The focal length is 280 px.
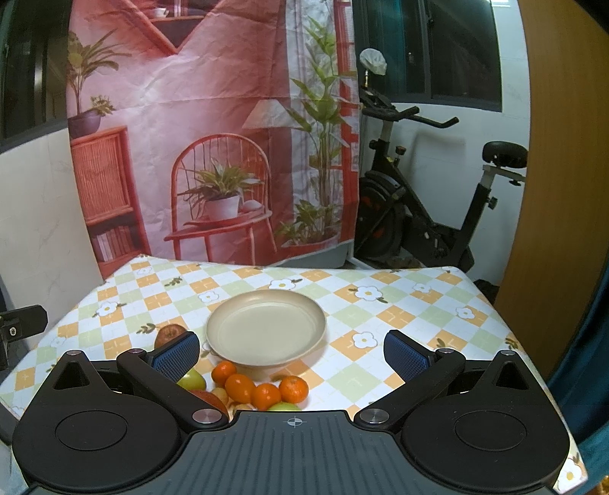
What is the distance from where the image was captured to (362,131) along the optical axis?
1367 millimetres

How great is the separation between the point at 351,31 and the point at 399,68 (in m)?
0.62

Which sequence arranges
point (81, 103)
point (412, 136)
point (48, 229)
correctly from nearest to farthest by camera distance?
point (81, 103), point (48, 229), point (412, 136)

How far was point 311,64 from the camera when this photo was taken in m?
1.00

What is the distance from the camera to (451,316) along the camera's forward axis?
463 mm

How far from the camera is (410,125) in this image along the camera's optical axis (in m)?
1.39

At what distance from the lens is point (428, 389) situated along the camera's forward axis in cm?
6.4

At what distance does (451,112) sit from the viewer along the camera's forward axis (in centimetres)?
114.2

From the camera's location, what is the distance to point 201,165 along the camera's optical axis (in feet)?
3.13

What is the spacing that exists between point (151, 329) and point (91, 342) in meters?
0.13

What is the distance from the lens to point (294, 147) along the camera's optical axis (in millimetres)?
1137

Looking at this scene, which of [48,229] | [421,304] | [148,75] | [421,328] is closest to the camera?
[421,328]

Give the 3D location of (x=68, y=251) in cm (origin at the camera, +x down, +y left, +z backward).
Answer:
(-6.8, 101.3, -99.4)

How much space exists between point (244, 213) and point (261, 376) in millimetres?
851

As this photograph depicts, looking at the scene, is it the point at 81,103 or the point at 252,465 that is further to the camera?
the point at 81,103

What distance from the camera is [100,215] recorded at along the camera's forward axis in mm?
804

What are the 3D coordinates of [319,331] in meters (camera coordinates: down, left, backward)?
(0.102, -0.044, -0.438)

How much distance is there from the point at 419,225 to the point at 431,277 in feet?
2.21

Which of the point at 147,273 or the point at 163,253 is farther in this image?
the point at 163,253

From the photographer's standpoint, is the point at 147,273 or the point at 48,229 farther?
the point at 48,229

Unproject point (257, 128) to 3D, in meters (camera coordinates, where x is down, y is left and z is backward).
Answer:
(-0.538, 0.134, -1.013)

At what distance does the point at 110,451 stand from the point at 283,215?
1231 millimetres

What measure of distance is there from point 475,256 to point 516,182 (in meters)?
0.56
